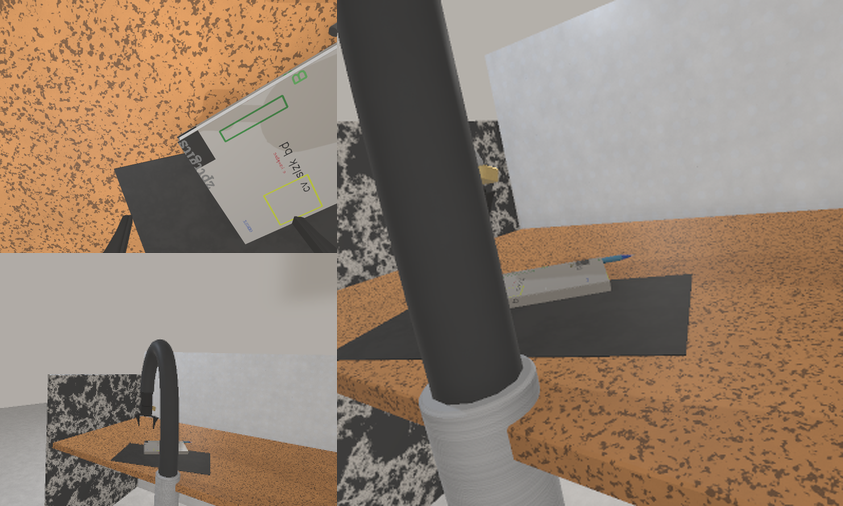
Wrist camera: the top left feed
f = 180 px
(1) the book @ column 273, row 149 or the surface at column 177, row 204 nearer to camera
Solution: The book @ column 273, row 149
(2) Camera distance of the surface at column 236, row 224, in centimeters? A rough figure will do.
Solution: 19 centimeters
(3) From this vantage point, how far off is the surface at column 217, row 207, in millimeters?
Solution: 198 millimeters
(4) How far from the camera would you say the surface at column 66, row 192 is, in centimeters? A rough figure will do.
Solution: 19 centimeters
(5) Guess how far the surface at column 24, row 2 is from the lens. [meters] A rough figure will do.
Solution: 0.14 meters
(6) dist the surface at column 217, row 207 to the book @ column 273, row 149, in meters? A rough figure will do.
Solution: 0.09 meters
